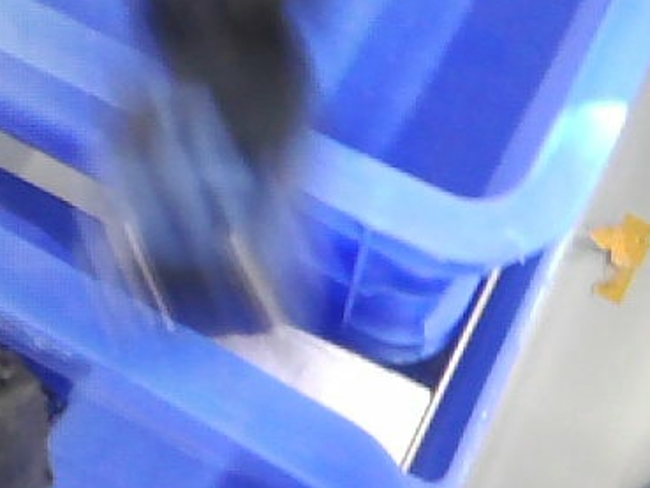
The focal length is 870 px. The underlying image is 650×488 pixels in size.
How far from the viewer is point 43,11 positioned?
0.21 metres

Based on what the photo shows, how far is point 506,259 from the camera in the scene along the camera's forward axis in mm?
197

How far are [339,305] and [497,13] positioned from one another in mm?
192

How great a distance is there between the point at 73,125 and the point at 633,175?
48.19 inches

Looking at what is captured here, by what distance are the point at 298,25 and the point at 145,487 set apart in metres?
0.20

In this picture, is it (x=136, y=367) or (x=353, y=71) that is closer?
(x=136, y=367)

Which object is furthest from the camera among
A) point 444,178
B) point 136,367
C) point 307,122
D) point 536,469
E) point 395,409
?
point 536,469

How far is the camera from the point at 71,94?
0.727 ft

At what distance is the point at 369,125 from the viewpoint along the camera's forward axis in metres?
0.40

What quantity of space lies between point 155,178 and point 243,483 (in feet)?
0.52

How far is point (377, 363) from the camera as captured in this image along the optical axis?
337mm

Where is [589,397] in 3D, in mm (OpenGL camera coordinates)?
(379, -219, -1243)

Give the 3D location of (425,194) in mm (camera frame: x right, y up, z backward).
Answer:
(23, 11, -201)

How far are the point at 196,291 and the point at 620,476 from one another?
1.14m

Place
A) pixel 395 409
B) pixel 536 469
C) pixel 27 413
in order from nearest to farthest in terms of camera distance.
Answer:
pixel 27 413, pixel 395 409, pixel 536 469

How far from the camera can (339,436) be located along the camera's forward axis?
0.18 m

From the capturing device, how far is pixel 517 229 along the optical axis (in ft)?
0.65

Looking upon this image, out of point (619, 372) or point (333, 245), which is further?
point (619, 372)

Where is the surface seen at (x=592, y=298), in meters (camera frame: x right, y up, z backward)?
(0.399, -0.081, -1.286)

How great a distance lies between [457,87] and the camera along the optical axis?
0.41 meters

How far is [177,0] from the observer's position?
0.670ft

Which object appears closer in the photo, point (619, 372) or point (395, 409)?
point (395, 409)

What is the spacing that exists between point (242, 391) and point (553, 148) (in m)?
0.09
